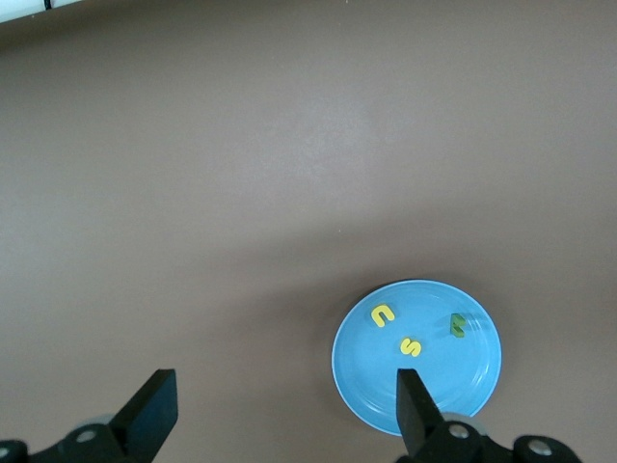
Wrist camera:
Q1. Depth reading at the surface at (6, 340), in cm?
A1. 49

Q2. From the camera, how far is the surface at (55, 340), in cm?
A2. 48

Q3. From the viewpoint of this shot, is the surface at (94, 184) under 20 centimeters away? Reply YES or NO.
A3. NO

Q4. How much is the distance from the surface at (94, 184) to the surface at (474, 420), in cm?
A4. 55

